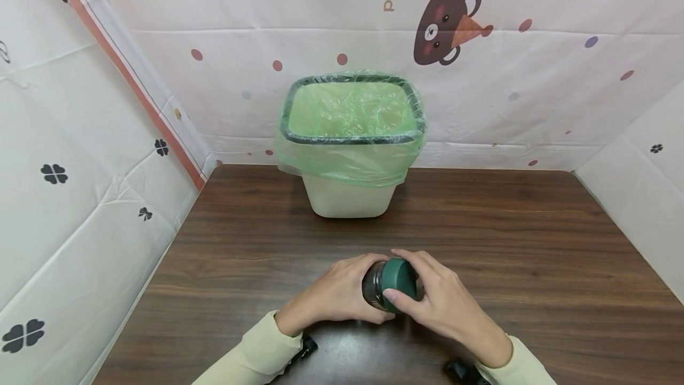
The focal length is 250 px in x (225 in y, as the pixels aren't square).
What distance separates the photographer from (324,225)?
1.870 ft

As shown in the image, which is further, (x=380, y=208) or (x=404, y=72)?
(x=380, y=208)

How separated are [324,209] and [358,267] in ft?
0.663

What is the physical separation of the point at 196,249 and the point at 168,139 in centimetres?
27.0

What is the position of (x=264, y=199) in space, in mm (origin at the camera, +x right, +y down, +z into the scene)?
(-194, 24, 628)

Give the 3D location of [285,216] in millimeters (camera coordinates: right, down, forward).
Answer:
(-133, 69, 590)

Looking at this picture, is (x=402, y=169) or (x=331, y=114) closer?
(x=402, y=169)

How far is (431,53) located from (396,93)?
0.094 meters

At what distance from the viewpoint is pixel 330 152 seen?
0.359m

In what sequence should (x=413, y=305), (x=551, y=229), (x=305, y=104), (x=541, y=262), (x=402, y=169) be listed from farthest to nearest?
(x=551, y=229) > (x=541, y=262) > (x=305, y=104) > (x=402, y=169) > (x=413, y=305)

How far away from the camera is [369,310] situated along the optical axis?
0.349m

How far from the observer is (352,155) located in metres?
0.366

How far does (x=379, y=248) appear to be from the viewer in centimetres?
52.9

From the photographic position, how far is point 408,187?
63.2 centimetres

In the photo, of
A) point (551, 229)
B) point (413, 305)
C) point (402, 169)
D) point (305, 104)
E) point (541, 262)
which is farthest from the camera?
point (551, 229)

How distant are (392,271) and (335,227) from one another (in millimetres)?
234

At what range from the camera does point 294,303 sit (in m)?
0.352

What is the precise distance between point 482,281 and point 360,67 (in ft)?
1.680

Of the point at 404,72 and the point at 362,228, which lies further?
the point at 362,228

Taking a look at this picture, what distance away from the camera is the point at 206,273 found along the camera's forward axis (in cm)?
49.8

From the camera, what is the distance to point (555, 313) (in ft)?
1.428

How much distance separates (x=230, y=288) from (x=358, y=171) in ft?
1.163

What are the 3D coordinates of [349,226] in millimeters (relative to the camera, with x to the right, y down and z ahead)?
(19, 91, 565)
